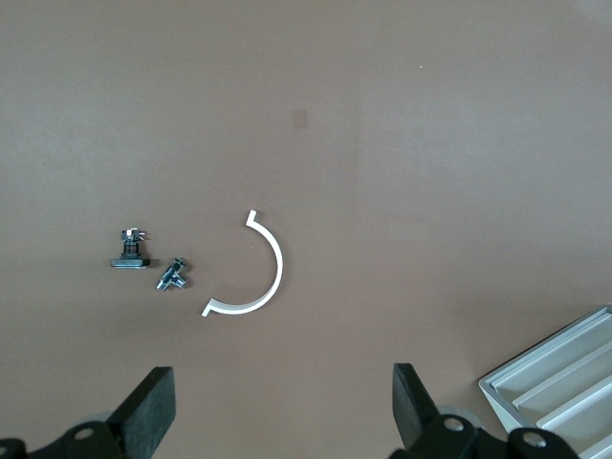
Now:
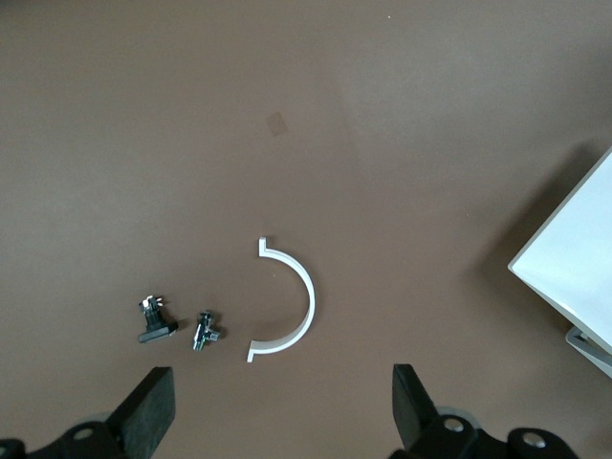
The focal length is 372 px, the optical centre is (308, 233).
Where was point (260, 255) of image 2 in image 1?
[247, 225]
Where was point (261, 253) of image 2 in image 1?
[248, 223]
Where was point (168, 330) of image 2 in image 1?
[141, 263]
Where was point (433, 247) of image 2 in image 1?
[395, 268]
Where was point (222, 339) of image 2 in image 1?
[185, 288]
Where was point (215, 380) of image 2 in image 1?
[166, 323]
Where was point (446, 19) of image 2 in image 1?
[464, 85]
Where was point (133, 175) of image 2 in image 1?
[160, 117]
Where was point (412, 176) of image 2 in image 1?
[397, 202]
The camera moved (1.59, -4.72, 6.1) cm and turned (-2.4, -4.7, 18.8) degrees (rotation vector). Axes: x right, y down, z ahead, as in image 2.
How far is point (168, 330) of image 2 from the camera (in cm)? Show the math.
In image 1: (141, 263)
Lens distortion: small
Corrected for the turn = (141, 263) rotated by (2.4, 4.7, -18.8) degrees = (192, 292)
Parallax in y = 292 − 330 = -38 px
Pixels from centre = 292 − 233 = 59 px
Depth = (focal length × move down − pixels from centre × move ahead) ÷ parallax = (372 × (-4.72) − 59 × 6.1) ÷ (-38) = (-1755.84 − 359.9) ÷ (-38) = -2115.74 ÷ (-38) = 55.7 cm
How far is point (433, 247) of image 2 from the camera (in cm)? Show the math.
In image 1: (395, 268)
Lens distortion: small
Corrected for the turn = (395, 268) rotated by (2.4, 4.7, -18.8) degrees = (432, 218)
Parallax in y = 218 − 247 = -29 px
Pixels from centre = 218 − 233 = -15 px
Depth = (focal length × move down − pixels from centre × move ahead) ÷ parallax = (372 × (-4.72) − (-15) × 6.1) ÷ (-29) = (-1755.84 − (-91.5)) ÷ (-29) = -1664.34 ÷ (-29) = 57.4 cm
